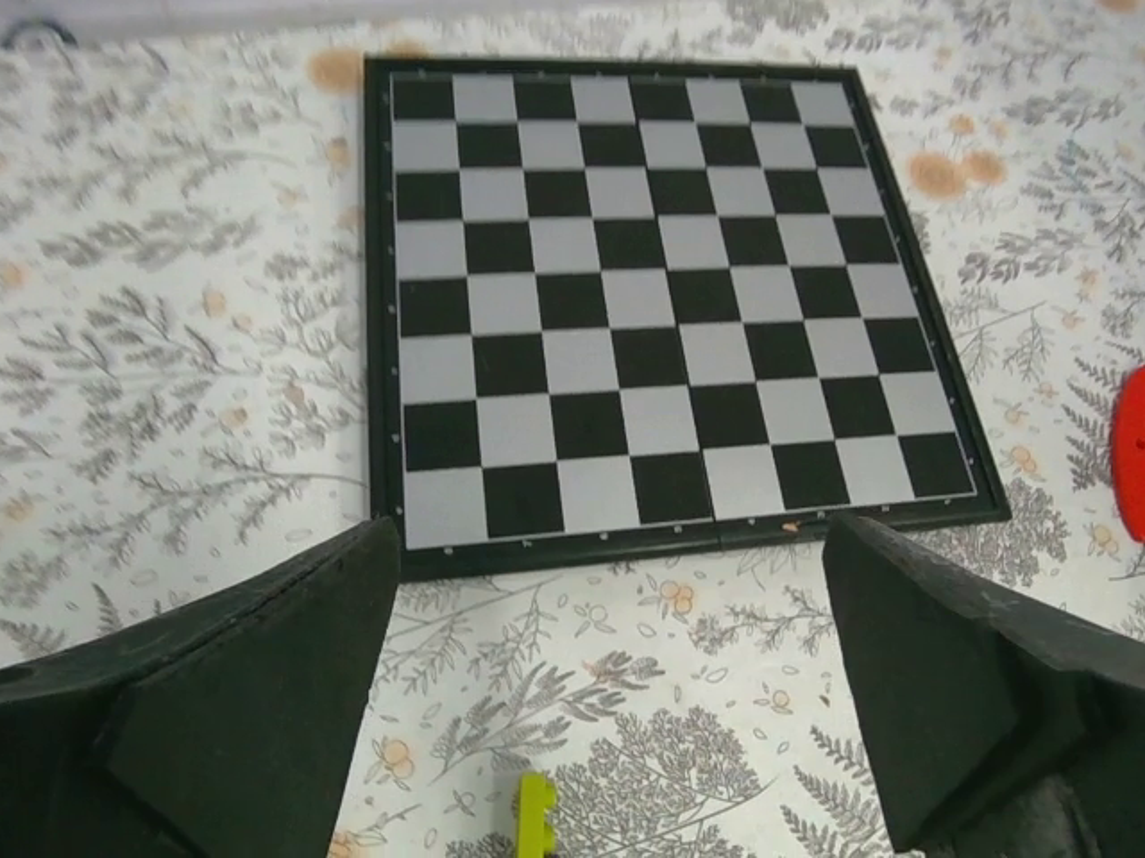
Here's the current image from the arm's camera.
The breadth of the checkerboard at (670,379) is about 12.0 in.
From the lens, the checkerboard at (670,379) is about 15.5 in away.
